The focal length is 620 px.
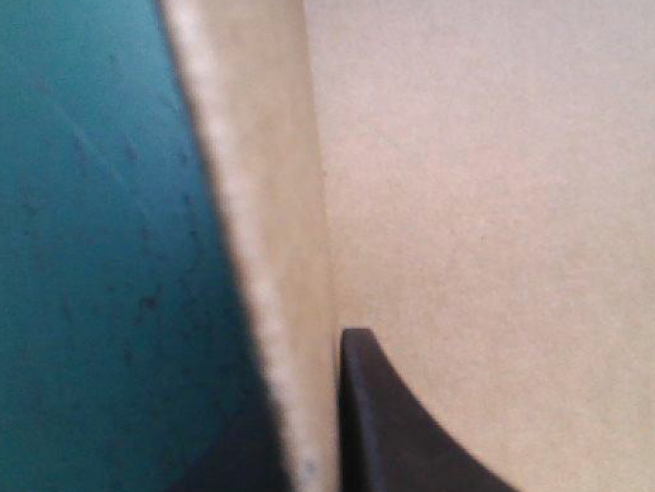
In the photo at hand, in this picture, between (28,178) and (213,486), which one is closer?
(213,486)

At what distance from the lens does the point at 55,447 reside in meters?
0.22

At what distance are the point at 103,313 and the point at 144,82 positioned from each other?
0.261 feet

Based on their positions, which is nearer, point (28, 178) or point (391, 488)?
point (391, 488)

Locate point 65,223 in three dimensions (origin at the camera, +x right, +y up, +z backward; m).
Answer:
(-0.090, 0.008, -0.214)

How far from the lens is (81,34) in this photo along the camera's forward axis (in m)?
0.21

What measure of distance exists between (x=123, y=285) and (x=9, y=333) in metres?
0.04

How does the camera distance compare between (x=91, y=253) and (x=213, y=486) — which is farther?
(x=91, y=253)

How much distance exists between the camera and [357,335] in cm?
11.5

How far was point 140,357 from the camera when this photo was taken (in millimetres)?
217

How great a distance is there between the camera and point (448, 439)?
0.266 feet

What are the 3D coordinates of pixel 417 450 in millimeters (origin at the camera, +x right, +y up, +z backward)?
(11, -25, -78)

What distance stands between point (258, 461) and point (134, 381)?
154 millimetres

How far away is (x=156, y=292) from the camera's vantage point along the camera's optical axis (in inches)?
8.51

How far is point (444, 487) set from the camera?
2.75 inches

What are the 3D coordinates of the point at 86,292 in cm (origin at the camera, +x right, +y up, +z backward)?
(-8.2, -1.6, -21.4)

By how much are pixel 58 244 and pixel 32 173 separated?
0.084 ft

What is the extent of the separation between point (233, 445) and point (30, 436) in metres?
0.17

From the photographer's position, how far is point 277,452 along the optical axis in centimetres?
7.9

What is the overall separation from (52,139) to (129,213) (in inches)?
1.41

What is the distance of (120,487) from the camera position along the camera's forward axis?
0.727 feet
